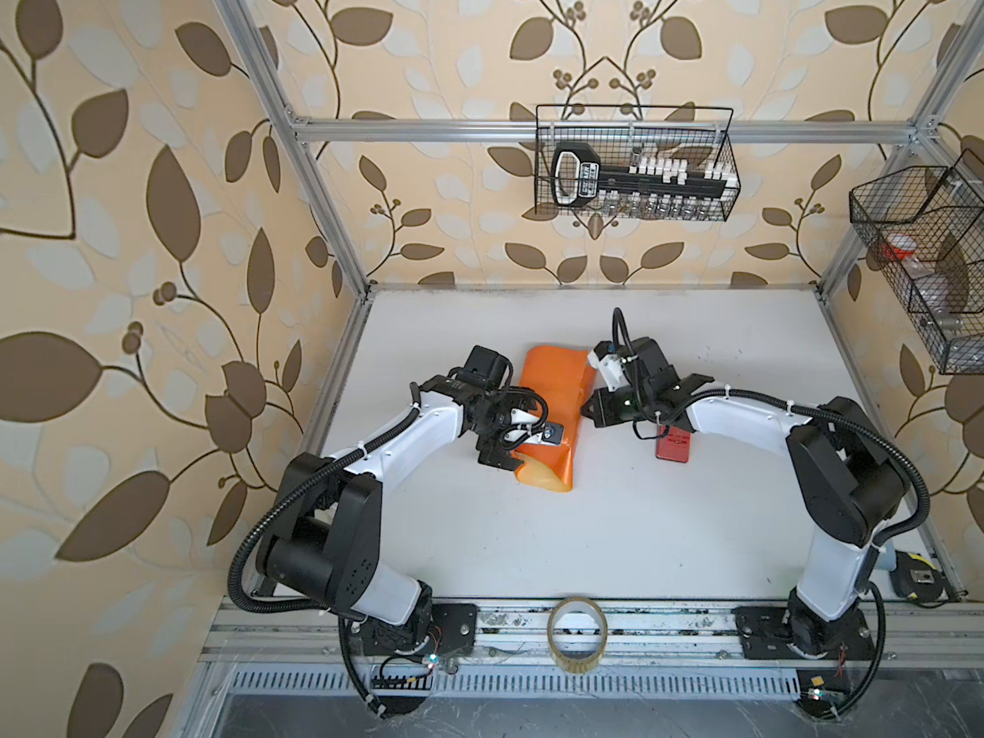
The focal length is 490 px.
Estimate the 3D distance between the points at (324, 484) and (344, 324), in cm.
81.2
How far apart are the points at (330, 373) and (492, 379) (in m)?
0.585
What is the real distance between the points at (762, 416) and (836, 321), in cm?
79.6
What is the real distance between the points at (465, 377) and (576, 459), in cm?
33.5
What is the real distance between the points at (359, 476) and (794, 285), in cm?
114.6
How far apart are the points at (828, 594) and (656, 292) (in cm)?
75.7
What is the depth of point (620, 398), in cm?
81.3
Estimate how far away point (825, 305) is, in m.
1.251
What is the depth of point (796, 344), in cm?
111.9
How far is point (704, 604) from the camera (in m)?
0.778
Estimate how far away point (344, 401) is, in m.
1.045
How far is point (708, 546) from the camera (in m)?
0.839
